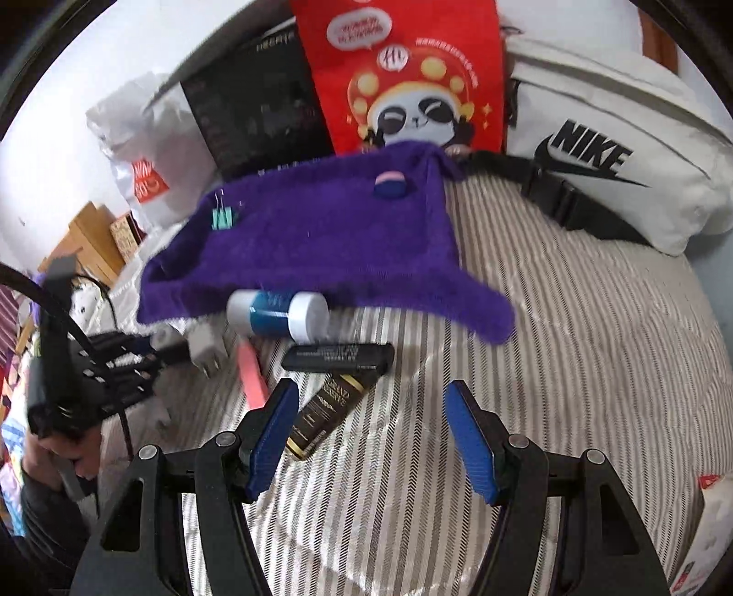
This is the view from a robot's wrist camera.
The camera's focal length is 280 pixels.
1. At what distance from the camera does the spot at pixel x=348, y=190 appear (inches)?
Approximately 12.6 inches
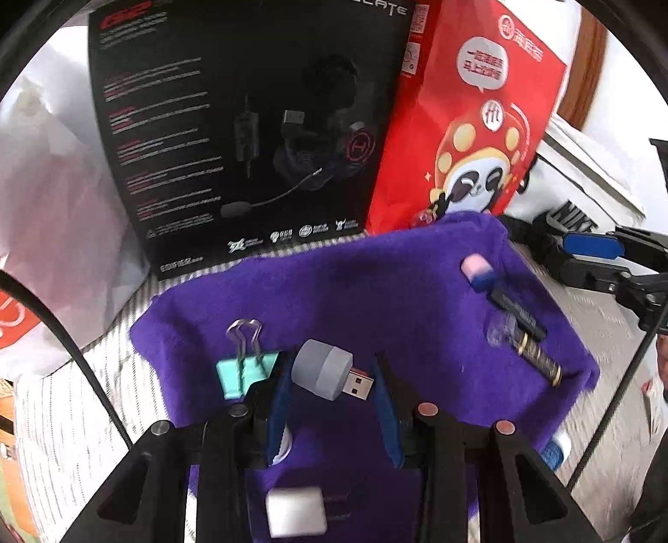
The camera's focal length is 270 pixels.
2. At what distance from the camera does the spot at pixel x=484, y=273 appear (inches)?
Approximately 9.1 inches
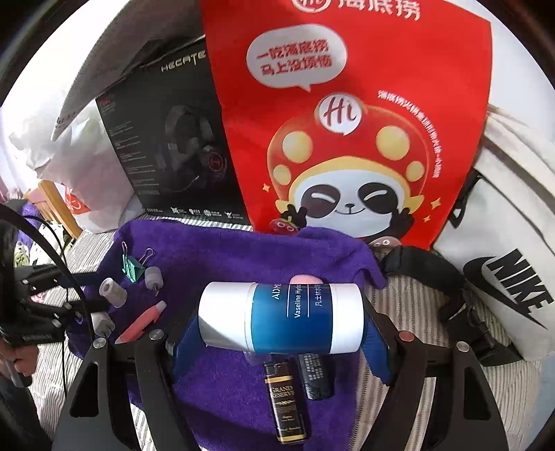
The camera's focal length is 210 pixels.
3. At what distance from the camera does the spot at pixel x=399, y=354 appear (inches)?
Approximately 2.5 inches
